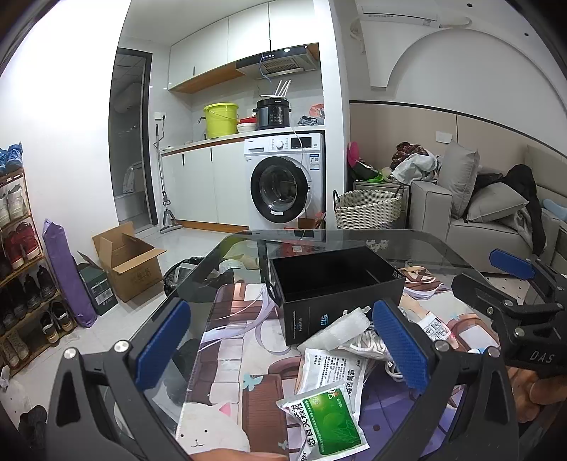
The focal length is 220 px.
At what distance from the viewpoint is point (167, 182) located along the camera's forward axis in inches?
85.04

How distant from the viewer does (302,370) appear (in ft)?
0.65

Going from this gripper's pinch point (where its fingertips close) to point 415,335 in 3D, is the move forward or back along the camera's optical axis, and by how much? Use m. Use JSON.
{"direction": "back", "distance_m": 0.062}

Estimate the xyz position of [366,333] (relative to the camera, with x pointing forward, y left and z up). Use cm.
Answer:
(20.6, -9.1, -10.6)

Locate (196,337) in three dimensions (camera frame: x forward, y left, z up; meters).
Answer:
(0.272, 0.124, -0.145)

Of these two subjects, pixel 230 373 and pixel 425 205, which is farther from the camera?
pixel 425 205

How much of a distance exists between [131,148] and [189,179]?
0.79 meters

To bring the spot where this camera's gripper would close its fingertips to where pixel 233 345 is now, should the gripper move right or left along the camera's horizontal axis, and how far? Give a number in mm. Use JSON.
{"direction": "left", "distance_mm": 65}

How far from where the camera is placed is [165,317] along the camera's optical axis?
0.266ft

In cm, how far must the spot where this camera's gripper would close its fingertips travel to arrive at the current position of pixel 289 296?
21.7

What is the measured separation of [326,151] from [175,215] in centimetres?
179.6

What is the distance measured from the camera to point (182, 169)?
6.611 feet

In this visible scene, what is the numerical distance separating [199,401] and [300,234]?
1.861 feet

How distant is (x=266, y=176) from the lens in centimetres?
157.5

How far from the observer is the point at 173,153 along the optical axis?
2.00 metres

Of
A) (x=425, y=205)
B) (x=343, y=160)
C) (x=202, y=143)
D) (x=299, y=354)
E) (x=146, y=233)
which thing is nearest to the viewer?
(x=299, y=354)

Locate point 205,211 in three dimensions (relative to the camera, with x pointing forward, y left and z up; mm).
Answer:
(2075, 770, 249)

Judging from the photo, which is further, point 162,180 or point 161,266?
point 162,180

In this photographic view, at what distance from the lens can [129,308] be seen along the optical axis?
0.94 m

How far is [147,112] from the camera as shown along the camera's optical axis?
5.764ft

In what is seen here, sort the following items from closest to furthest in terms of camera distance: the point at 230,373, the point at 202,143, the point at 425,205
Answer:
1. the point at 230,373
2. the point at 425,205
3. the point at 202,143

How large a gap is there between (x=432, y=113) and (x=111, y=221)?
8.831ft

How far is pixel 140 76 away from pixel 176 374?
2772 millimetres

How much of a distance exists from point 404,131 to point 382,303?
79.06 inches

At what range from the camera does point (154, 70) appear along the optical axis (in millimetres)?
1622

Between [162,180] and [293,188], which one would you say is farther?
[162,180]

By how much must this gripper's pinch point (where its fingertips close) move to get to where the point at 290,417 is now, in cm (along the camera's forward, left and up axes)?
(3.0, -0.8, -14.5)
